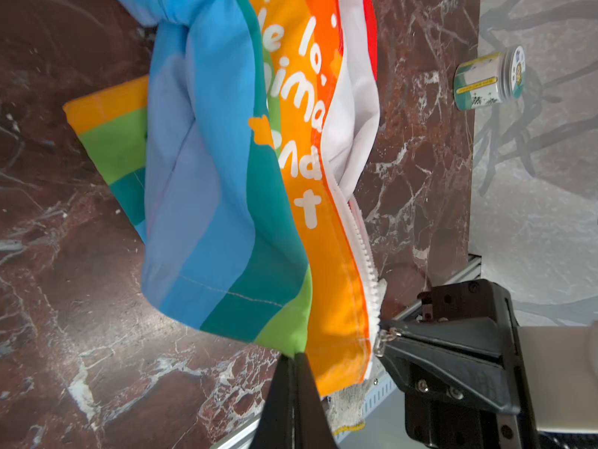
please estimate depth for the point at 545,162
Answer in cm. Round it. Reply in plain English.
From the viewpoint of this photo, the point at 545,162 is 54 cm away.
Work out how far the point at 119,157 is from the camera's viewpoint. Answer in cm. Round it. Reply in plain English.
From the viewpoint of this photo, the point at 119,157 is 17 cm away.
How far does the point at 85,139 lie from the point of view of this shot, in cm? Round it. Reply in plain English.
Measured from the camera, the point at 85,139 is 16 cm away.
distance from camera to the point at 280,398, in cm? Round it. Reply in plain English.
The camera is separated from the point at 280,398 by 7 cm.
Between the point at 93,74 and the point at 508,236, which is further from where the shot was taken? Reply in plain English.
Between the point at 508,236 and the point at 93,74, the one lying at greater depth is the point at 508,236.
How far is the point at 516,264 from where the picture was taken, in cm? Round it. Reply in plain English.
The camera is separated from the point at 516,264 by 61 cm.
